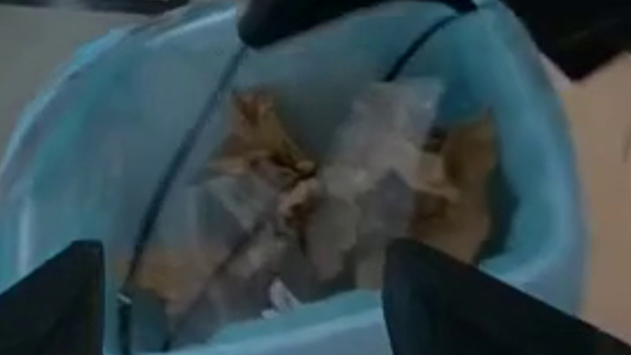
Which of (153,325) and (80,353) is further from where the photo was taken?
(153,325)

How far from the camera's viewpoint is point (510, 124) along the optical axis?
1.068 ft

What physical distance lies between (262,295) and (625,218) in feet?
1.10

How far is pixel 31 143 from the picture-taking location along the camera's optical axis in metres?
0.34

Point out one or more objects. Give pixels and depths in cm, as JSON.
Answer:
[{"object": "trash", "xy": [333, 185], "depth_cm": 36.0}]

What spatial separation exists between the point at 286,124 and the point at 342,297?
13.2cm

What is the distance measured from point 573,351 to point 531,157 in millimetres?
231

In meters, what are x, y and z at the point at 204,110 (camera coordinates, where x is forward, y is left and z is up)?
(0.381, 0.057, 0.034)

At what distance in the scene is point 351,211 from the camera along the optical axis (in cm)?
35.4

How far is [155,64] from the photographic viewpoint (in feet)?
1.20

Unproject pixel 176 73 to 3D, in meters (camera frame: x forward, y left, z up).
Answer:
(0.372, 0.070, 0.052)

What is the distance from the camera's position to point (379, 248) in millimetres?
350

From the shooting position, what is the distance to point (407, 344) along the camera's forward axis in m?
0.10

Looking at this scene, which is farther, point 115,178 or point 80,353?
point 115,178

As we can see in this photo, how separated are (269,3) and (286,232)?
13.6 centimetres

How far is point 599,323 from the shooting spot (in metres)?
0.55

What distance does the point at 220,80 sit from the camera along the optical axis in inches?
14.90
